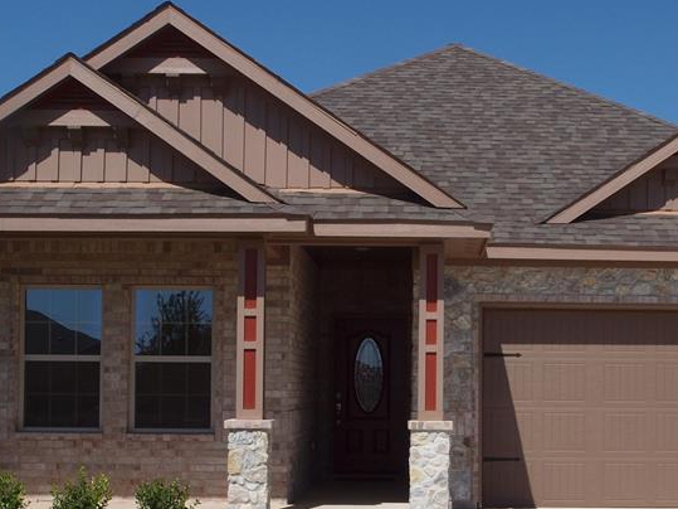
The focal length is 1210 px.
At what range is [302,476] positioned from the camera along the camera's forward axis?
49.5 feet

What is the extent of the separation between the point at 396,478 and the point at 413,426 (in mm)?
4853

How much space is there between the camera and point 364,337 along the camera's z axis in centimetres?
1730

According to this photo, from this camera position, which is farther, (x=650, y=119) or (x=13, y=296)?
(x=650, y=119)

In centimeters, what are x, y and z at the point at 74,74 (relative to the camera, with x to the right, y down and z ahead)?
(-270, -184, 1262)

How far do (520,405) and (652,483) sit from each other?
1814mm

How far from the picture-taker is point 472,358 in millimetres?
13885

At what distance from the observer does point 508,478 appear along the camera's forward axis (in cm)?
1409

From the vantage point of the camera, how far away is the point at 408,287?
1712 centimetres

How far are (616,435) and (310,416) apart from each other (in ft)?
13.4

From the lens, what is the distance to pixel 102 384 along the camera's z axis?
14028mm

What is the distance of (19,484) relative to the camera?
39.8 ft

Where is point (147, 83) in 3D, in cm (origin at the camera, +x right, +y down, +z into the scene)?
(-218, -195, 1400)

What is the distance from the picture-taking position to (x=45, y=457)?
46.2ft

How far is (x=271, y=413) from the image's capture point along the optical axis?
13.5 metres

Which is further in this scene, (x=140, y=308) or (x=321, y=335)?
(x=321, y=335)

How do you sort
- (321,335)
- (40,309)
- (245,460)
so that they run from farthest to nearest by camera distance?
(321,335), (40,309), (245,460)

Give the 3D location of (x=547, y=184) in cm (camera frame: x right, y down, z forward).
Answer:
(268, -90, 1538)

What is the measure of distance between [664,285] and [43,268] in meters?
7.19

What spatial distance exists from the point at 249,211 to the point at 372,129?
17.3 feet

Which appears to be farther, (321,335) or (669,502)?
(321,335)

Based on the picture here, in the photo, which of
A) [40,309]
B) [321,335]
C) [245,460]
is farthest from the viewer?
[321,335]

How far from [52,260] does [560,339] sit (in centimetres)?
595
